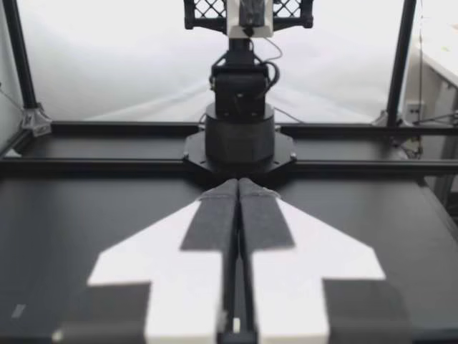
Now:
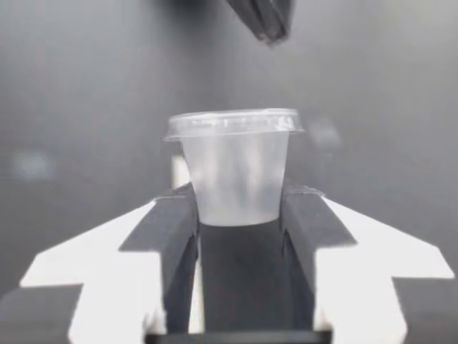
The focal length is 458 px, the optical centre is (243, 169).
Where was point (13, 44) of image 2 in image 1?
[130, 233]
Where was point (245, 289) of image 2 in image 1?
out of view
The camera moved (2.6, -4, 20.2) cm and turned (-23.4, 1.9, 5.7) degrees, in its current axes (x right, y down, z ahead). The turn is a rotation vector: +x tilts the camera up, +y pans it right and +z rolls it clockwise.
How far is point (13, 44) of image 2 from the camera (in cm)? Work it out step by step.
In image 1: (130, 233)
Lens distortion: small
Corrected for the turn = (130, 233) rotated by (23.4, -1.9, -5.7) degrees = (108, 55)
Shift in x = 108 − 13 = 95 px
Pixels from centre = 108 − 243 = -135 px
Depth = (focal length × move right − pixels from centre × move ahead) ÷ shift = (458 × 2.6 − (-135) × 20.2) ÷ 95 = (1190.8 − (-2727)) ÷ 95 = 3917.8 ÷ 95 = 41.2 cm
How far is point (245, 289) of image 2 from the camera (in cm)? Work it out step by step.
In image 1: out of view, so can't triangulate
Estimated depth ≈ 26.4 cm
